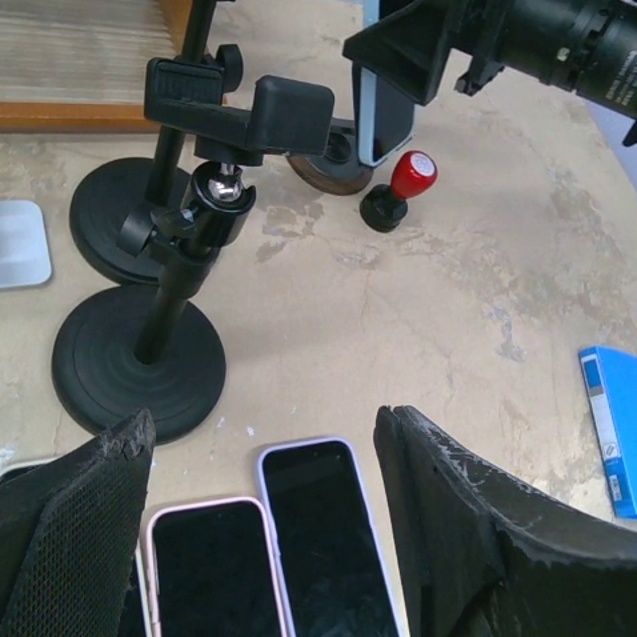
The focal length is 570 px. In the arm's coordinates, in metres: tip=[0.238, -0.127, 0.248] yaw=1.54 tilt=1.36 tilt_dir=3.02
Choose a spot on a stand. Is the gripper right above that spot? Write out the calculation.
Stand: at (321, 173)
Where the gripper would land: (141, 546)
Error right in the picture ≈ 0.110 m
Error up in the picture ≈ 0.319 m
Picture right, in the arm's axes = (cos(yaw), sin(yaw)) = (cos(1.54), sin(1.54)) = (0.031, 1.000)
Picture up, in the arm's axes = (-sin(yaw), cos(yaw)) = (-1.000, 0.031)
Move = error right × picture right + error up × picture up = 0.110 × (0.031, 1.000) + 0.319 × (-1.000, 0.031) = (-0.316, 0.120) m
Goal = tip + move = (0.238, -0.127) + (-0.316, 0.120) = (-0.078, -0.007) m
Length of the move = √((-0.316)² + 0.120²) = 0.338 m
Lined up (within 0.02 m)? 0.338 ≥ 0.02, so no
